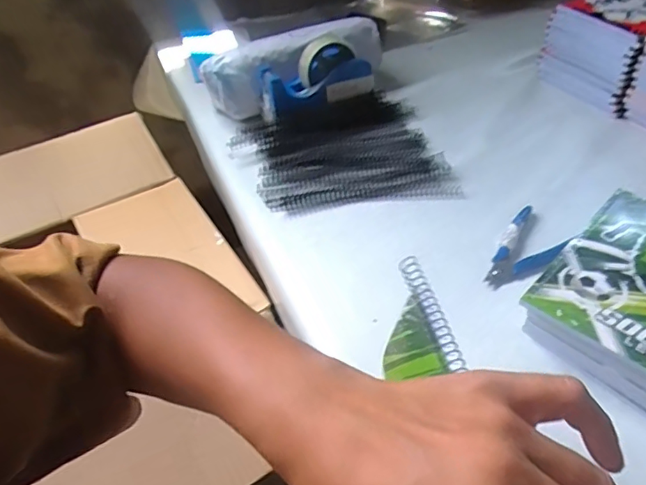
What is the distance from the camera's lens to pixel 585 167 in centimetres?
63.6

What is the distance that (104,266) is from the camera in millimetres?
303

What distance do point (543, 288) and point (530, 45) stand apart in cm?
57.0

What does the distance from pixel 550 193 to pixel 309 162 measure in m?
0.299

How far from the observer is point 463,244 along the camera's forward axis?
1.731 feet

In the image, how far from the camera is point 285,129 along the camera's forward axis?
69.1 cm

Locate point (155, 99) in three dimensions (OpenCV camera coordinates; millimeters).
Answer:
(-356, -306, 1131)

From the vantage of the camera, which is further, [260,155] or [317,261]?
[260,155]

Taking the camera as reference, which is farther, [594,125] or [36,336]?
[594,125]

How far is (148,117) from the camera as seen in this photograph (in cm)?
117.9

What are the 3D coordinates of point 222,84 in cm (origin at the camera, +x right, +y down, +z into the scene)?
(-13.7, -21.8, 72.0)

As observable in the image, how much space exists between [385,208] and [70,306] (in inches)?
15.33

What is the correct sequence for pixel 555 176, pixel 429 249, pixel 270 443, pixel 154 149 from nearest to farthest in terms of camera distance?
pixel 270 443
pixel 429 249
pixel 555 176
pixel 154 149

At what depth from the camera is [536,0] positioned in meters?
1.018

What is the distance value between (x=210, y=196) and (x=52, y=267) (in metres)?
1.132

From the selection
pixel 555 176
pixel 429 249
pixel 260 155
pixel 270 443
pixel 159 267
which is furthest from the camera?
pixel 260 155

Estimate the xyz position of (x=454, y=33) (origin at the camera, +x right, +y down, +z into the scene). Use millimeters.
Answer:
(248, -395, 944)

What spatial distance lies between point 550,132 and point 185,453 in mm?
599

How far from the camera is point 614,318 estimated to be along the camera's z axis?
1.286ft

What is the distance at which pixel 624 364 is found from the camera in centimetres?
37.1

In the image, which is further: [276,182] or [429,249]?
[276,182]

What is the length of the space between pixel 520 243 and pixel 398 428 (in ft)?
1.296

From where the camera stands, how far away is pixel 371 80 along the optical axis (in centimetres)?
72.7
